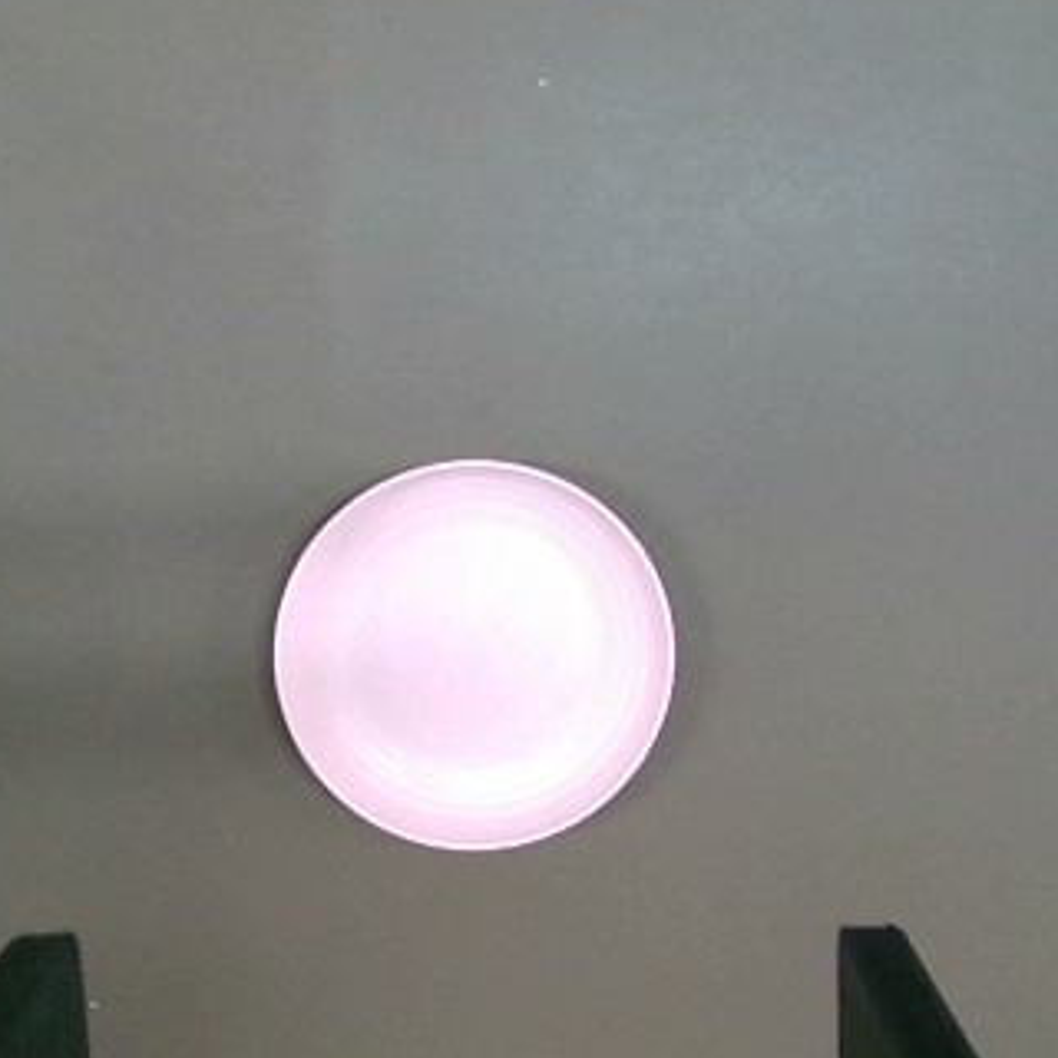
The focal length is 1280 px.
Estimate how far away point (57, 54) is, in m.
0.61
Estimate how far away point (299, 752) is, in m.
0.66
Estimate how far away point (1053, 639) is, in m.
0.66
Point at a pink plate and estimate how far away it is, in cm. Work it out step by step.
Location: (477, 616)
Opposite edges: (276, 654), (672, 654)
Span in pixels = 672 − 276 = 396 px
Real span ≈ 19.6 cm
Distance from the camera = focal length × real span ÷ span in pixels = 1280 × 19.6 ÷ 396 = 63.4 cm
